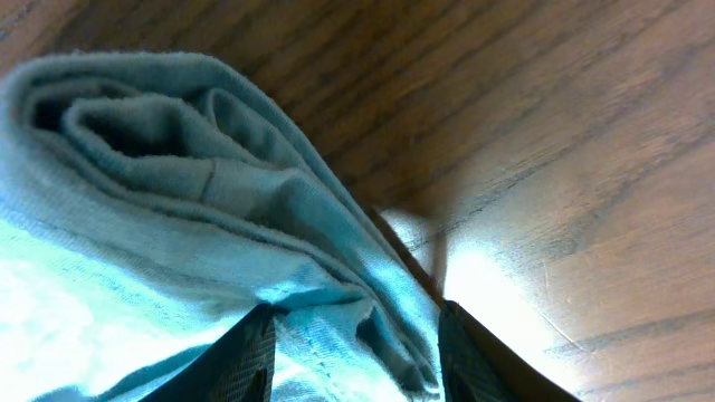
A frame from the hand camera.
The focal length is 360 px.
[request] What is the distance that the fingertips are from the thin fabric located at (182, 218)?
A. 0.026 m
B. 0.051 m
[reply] B
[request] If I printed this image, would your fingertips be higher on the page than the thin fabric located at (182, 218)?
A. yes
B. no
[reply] B
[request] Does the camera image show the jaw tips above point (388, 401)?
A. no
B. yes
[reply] B
